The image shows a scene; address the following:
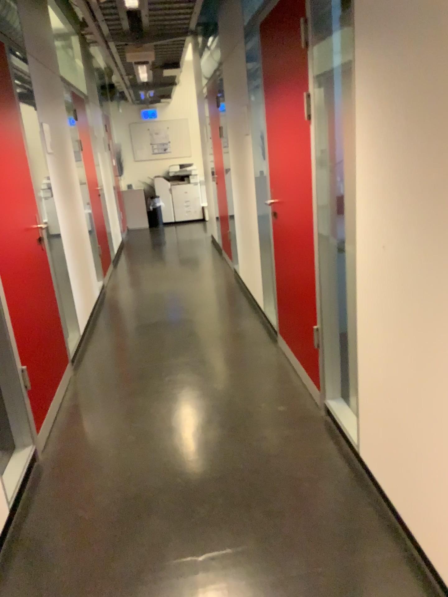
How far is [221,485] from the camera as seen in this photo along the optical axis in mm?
2174

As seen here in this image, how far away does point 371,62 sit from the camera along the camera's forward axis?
1565 mm

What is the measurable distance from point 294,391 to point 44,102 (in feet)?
9.25

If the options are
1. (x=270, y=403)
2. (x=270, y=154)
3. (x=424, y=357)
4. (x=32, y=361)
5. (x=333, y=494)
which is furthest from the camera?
(x=270, y=154)

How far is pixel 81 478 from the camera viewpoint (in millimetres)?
2305

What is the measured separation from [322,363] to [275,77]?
5.33 feet

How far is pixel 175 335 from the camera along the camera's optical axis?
155 inches

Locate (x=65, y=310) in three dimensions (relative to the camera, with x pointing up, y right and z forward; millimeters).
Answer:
(-130, -1121, 3484)

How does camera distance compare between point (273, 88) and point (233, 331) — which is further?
point (233, 331)

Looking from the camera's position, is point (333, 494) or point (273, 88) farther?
point (273, 88)

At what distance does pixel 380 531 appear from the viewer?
1810 millimetres

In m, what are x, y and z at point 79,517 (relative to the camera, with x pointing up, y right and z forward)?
(-0.94, -0.60, 2.05)

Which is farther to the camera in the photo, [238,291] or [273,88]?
[238,291]

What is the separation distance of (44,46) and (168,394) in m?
2.84

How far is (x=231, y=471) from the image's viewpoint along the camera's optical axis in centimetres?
226

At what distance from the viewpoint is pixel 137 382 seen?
321 centimetres

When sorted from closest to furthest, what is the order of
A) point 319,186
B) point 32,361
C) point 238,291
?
point 319,186, point 32,361, point 238,291

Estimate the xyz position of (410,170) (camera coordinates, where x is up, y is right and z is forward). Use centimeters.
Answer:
(35, 53, 139)

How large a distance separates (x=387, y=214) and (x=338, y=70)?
862 millimetres

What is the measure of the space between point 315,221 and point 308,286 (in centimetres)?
39

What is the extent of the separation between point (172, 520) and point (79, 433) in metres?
0.92

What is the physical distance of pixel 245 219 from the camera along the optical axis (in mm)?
4496

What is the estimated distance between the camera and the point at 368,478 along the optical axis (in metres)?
2.06
